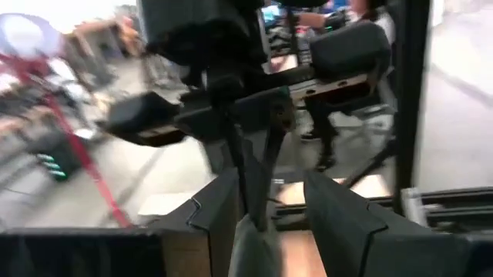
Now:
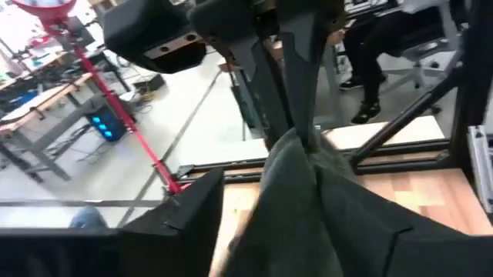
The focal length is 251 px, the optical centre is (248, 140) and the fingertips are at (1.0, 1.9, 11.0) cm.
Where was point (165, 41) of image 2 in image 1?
[155, 127]
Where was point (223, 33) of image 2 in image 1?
[201, 135]
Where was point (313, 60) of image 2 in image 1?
[268, 156]
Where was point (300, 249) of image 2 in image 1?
out of view
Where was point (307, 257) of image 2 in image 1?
out of view
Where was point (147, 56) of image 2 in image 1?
[140, 135]
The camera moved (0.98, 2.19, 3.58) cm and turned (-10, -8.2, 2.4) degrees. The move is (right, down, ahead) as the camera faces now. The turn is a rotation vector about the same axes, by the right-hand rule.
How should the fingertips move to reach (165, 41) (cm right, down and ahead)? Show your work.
Same point in image 1: (155, 127)
Lens distortion: small
Corrected for the turn = (155, 127) rotated by (10, 8.2, -2.4) degrees = (191, 87)
Shift in y = 87 − 41 = 46 px
Pixels from centre = 87 − 140 = -53 px
Depth = (focal length × move down − pixels from centre × move ahead) / shift = (251 × 2.19 − (-53) × 3.58) / 46 = (549.69 − (-189.74)) / 46 = 739.43 / 46 = 16.1 cm
Right of the camera = (x − centre x) × depth / focal length = (165 − 248) × 16.1 / 251 = -5.3 cm
Down from the camera = (y − centre y) × depth / focal length = (41 − 140) × 16.1 / 251 = -6.4 cm
From the fingertips = (right, down, depth) − fingertips = (-5.3, -6.4, 16.1) − (1.0, 1.9, 11.0) = (-6.3, -8.3, 5.1) cm
Would closing now pinch that exact spot? no
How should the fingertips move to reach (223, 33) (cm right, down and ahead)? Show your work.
Same point in image 1: (201, 135)
Lens distortion: small
Corrected for the turn = (201, 135) rotated by (10, 8.2, -2.4) degrees = (236, 92)
Shift in y = 92 − 33 = 59 px
Pixels from centre = 92 − 140 = -48 px
Depth = (focal length × move down − pixels from centre × move ahead) / shift = (251 × 2.19 − (-48) × 3.58) / 59 = (549.69 − (-171.84)) / 59 = 721.53 / 59 = 12.2 cm
Right of the camera = (x − centre x) × depth / focal length = (223 − 248) × 12.2 / 251 = -1.2 cm
Down from the camera = (y − centre y) × depth / focal length = (33 − 140) × 12.2 / 251 = -5.2 cm
From the fingertips = (right, down, depth) − fingertips = (-1.2, -5.2, 12.2) − (1.0, 1.9, 11.0) = (-2.2, -7.1, 1.2) cm
Would closing now pinch that exact spot? no
